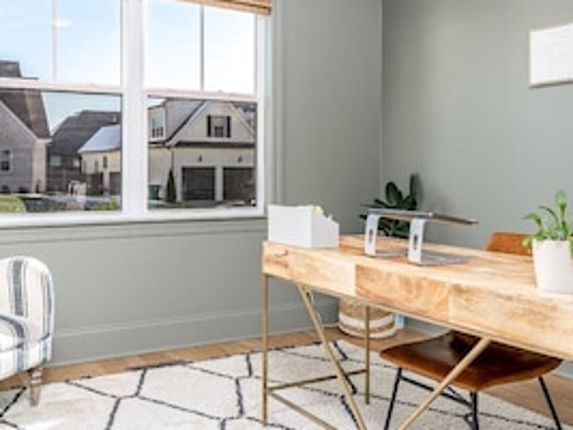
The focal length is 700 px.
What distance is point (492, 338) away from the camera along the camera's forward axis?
6.05 feet

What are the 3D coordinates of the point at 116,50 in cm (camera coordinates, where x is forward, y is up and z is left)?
(398, 96, 99)

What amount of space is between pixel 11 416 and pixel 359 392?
5.15 ft

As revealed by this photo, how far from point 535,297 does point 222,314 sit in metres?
2.82

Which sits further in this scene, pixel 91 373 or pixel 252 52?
pixel 252 52

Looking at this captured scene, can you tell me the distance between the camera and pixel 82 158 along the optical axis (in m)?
3.94

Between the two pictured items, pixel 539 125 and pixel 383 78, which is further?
pixel 383 78

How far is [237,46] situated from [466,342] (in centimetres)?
257

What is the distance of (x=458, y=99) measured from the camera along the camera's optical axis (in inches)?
170

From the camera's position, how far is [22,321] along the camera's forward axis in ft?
10.1

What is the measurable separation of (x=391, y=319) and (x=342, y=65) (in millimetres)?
1711

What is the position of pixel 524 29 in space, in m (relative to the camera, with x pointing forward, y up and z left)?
(3.88, 1.04, -1.32)

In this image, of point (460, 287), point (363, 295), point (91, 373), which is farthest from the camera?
point (91, 373)

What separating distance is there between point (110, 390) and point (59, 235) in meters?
0.91

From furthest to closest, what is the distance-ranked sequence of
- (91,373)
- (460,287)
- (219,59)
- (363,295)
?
(219,59)
(91,373)
(363,295)
(460,287)

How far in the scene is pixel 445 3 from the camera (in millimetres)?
4379

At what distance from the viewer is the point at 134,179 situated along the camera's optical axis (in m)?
4.08

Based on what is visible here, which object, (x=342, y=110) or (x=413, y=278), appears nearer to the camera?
(x=413, y=278)

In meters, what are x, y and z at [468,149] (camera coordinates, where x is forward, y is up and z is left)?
(4.27, 0.40, -1.10)

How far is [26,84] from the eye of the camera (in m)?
3.71

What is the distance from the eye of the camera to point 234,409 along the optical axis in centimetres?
314

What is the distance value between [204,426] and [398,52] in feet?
9.55

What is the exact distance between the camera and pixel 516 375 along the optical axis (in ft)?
7.40
